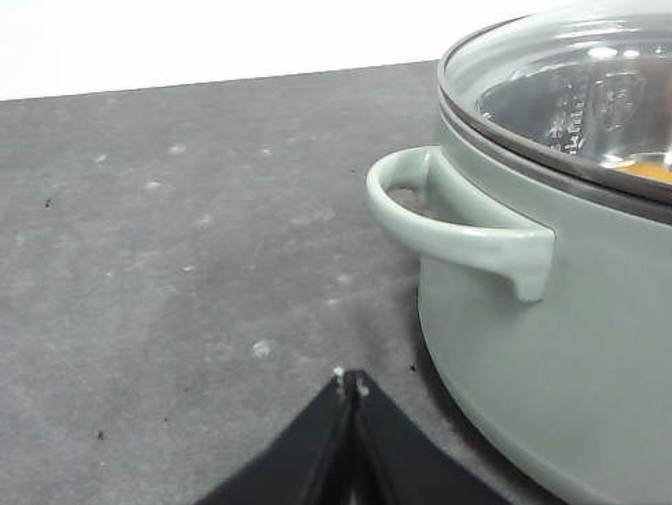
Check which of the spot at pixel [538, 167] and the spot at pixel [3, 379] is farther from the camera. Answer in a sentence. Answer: Measured from the camera, the farther of the spot at pixel [538, 167] and the spot at pixel [3, 379] is the spot at pixel [3, 379].
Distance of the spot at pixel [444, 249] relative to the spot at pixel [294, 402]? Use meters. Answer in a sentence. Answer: From the spot at pixel [294, 402] to the spot at pixel [444, 249] it is 0.144 m.
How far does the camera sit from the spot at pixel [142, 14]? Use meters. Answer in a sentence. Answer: The camera is separated from the spot at pixel [142, 14] by 0.698 m.
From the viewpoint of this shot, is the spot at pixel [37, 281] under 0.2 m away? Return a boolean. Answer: False
